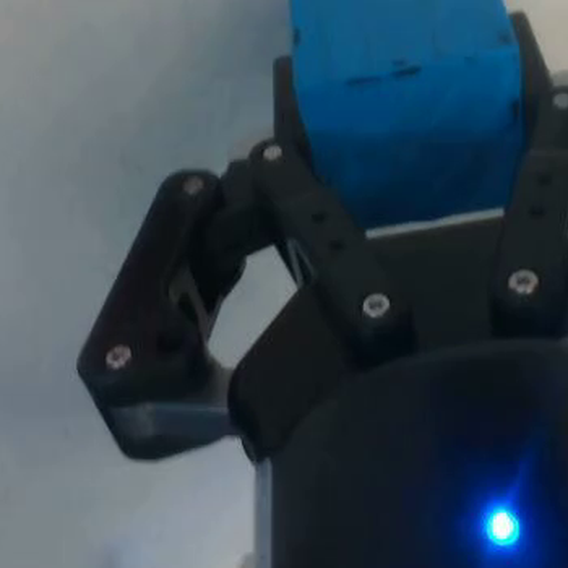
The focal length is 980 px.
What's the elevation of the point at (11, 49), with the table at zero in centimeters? 0.0 cm
